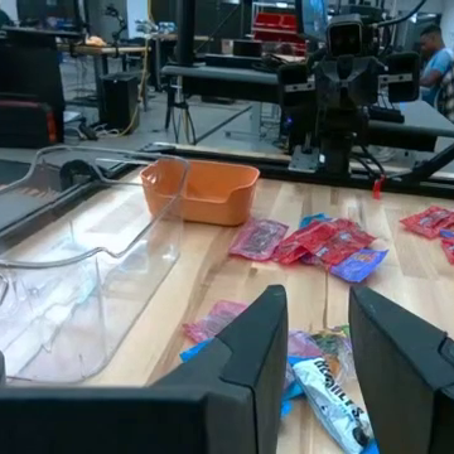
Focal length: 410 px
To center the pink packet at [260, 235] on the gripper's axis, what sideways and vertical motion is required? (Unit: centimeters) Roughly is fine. 4 cm left / 13 cm down
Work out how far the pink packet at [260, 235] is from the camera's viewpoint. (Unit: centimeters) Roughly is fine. 53 cm
